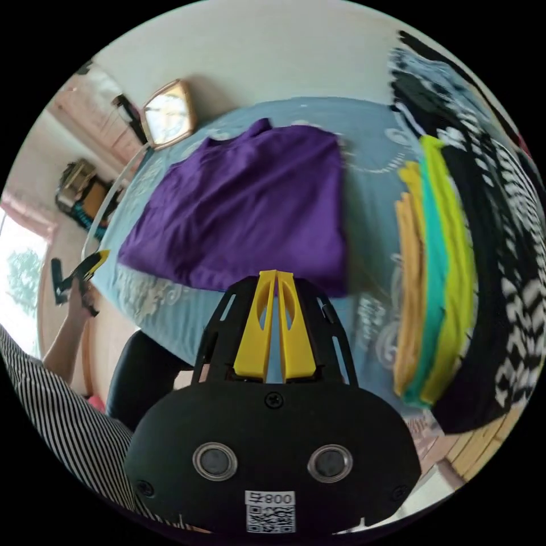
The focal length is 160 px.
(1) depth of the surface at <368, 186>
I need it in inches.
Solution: 11.9 inches
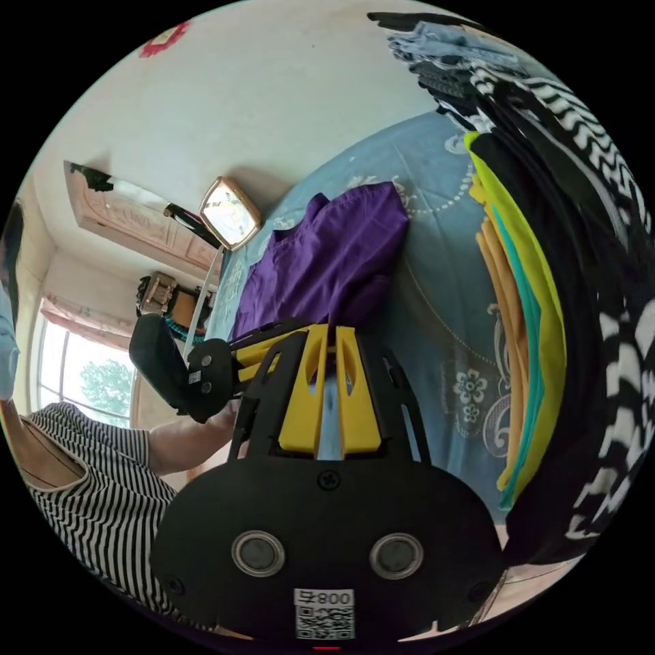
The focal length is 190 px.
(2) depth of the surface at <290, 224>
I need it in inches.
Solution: 28.8 inches
